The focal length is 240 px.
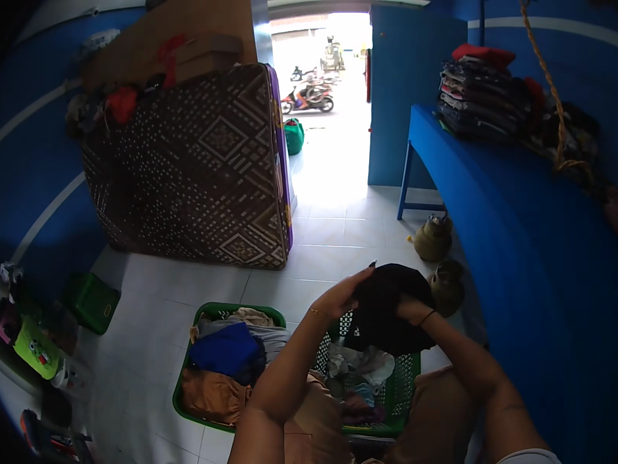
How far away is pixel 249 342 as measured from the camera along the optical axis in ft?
2.570

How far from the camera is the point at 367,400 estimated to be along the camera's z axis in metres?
0.825

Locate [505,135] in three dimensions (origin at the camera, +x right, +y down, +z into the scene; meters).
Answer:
(0.796, -0.405, 0.671)

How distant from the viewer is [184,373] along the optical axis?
0.755 metres

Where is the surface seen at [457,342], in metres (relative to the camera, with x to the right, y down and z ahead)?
(0.256, 0.195, 0.326)

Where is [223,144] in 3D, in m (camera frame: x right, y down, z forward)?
(-0.442, -0.444, 1.107)

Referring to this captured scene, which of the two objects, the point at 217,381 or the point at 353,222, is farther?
the point at 353,222

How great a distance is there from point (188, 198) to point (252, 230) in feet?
1.505

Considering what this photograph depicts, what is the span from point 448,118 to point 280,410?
3.500ft

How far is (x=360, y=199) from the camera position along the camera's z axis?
1.986 meters

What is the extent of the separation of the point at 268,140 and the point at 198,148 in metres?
0.418

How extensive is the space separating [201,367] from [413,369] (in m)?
0.824

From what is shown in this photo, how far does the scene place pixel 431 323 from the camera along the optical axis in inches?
14.95

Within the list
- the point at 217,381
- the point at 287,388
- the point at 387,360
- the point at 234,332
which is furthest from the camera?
the point at 387,360

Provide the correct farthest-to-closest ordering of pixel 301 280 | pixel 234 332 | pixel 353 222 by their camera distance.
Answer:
pixel 353 222 > pixel 301 280 > pixel 234 332

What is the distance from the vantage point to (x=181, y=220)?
140.6cm

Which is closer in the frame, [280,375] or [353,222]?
[280,375]

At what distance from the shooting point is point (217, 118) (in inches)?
41.40

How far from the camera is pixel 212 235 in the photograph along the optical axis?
1.397 metres

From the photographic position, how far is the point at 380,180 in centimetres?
194.7

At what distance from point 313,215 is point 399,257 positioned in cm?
74.6

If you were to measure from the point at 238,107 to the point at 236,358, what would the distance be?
1.068 m
